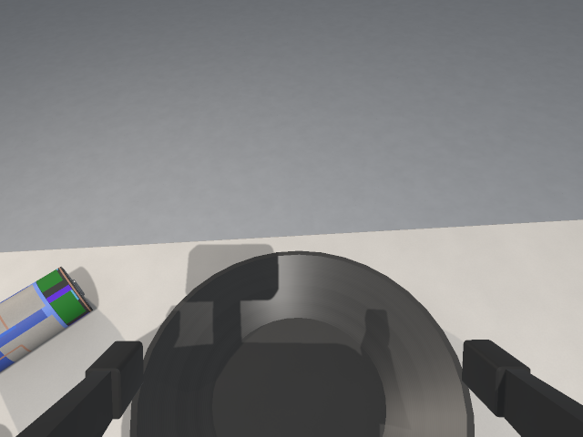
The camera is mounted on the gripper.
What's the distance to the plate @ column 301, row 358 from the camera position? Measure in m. 0.215 m.
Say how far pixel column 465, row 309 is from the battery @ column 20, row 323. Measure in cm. 25.3 cm.
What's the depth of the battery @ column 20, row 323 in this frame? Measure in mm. 206 mm.
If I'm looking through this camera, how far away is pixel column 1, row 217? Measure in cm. 145.7 cm.
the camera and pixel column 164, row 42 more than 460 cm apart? No.
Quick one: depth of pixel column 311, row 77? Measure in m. 2.124 m.
